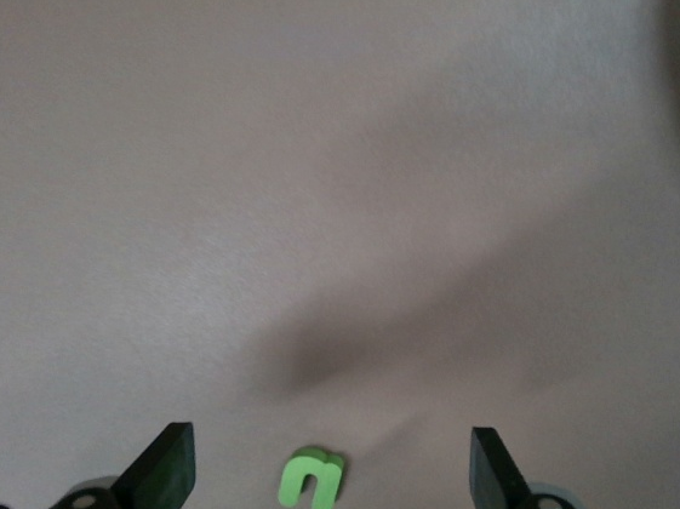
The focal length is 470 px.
For the fingertips to meet the small green foam letter, what sideways, vertical and forward/back shift is required in inches? Answer in JSON. Count right and down and forward as positive.
=> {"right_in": 0, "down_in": 1, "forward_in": 1}
